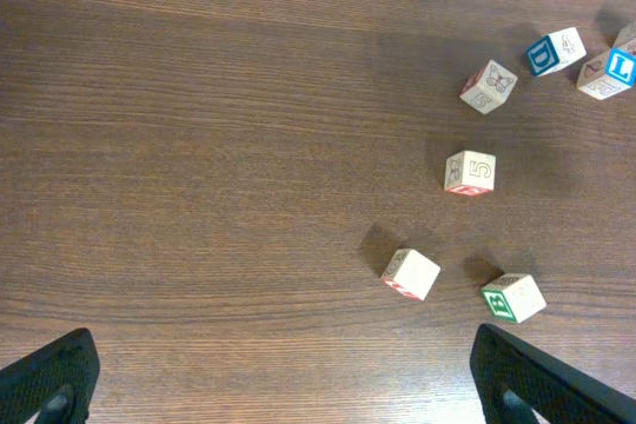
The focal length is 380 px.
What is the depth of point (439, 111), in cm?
36.1
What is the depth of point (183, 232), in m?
0.31
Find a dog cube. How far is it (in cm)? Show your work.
Position in the image: (512, 295)
Endpoints: (490, 310), (537, 285)
Size in pixels = sqrt((537 - 490)**2 + (310 - 285)**2) = 53 px
Real size ~ 4.3 cm
Distance from the camera = focal length * real size / size in pixels = 380 * 4.3 / 53 = 30.8 cm
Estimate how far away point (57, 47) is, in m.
0.32
